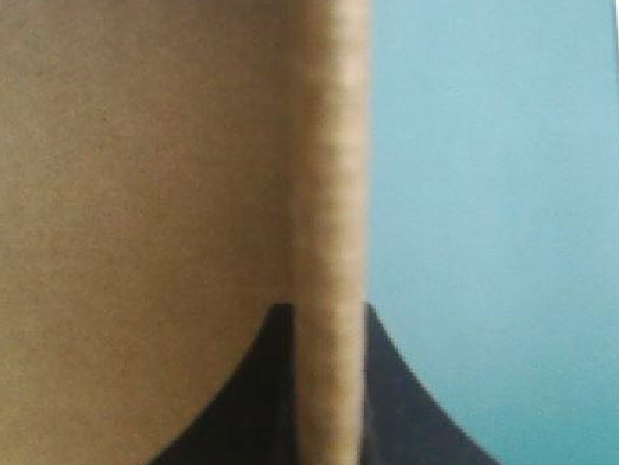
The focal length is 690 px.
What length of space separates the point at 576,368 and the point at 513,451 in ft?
0.134

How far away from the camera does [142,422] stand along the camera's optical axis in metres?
0.176

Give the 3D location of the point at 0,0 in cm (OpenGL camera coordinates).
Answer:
(-6.7, 5.0, -14.6)

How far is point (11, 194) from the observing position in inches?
6.25

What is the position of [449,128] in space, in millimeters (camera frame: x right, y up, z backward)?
(55, 40, -264)

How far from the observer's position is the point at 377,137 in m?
0.259

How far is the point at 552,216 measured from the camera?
0.896 ft

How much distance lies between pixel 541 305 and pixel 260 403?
0.690 feet

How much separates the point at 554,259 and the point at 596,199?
3.0cm

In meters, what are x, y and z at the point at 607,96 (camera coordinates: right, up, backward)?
(0.120, 0.055, -0.275)

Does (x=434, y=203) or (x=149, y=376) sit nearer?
(x=149, y=376)

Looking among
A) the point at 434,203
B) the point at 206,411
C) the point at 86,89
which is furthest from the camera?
the point at 434,203

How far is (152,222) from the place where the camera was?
160mm

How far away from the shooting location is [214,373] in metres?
0.172

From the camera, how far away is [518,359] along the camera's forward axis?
27.3cm

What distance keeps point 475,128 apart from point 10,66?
174 millimetres

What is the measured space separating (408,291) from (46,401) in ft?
0.448

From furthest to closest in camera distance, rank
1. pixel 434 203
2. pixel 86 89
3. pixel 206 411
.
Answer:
pixel 434 203, pixel 86 89, pixel 206 411

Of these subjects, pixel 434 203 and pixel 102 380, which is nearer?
pixel 102 380

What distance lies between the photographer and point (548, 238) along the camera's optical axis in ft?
0.897

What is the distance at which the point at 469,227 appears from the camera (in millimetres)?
267

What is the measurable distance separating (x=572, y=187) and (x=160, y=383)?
182 millimetres

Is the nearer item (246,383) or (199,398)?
(246,383)
